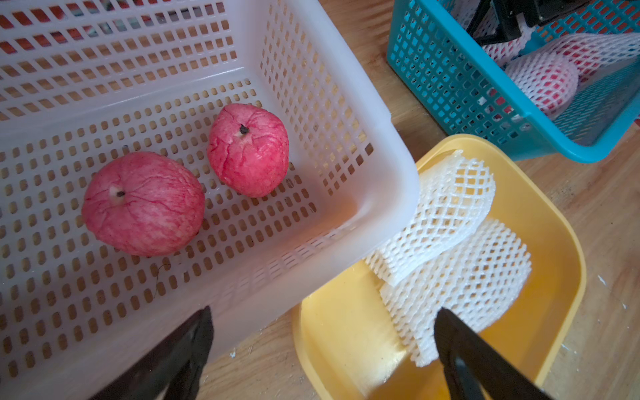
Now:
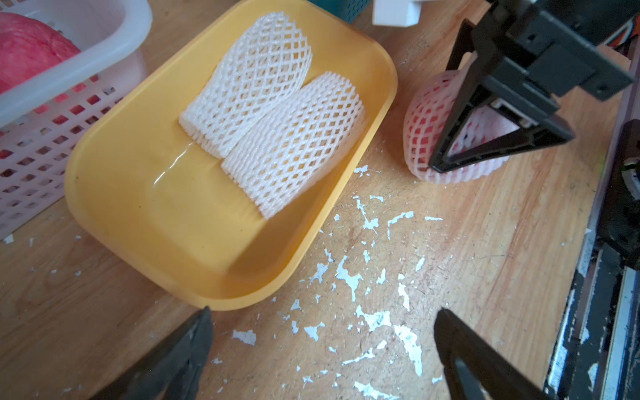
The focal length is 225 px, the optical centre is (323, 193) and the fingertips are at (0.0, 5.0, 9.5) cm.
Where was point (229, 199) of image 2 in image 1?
[376, 318]
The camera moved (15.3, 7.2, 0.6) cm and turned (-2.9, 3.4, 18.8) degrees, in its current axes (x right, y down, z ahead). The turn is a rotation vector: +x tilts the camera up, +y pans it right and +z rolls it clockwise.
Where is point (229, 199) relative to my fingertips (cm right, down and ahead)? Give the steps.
Match in image 1: (376, 318)
Lens distortion: small
With the camera's turn undone = (376, 318) rotated by (2.9, -3.4, -18.8) degrees = (395, 281)
Disparity in x = 395 − 229 = 166 px
Pixels from centre = 395 − 323 = 72 px
Depth = (focal length × move right − pixels from centre × move ahead) / disparity = (225 × 15.3 − 72 × 0.6) / 166 = (3442.5 − 43.2) / 166 = 3399.3 / 166 = 20.5 cm
Right of the camera = (x − centre x) × depth / focal length = (229 − 323) × 20.5 / 225 = -8.6 cm
Down from the camera = (y − centre y) × depth / focal length = (199 − 193) × 20.5 / 225 = 0.5 cm
Offset = (right, down, depth) − fingertips = (-8.6, 0.5, 20.5) − (0.0, 5.0, 9.5) = (-8.6, -4.5, 11.0) cm
Between the fingers? no
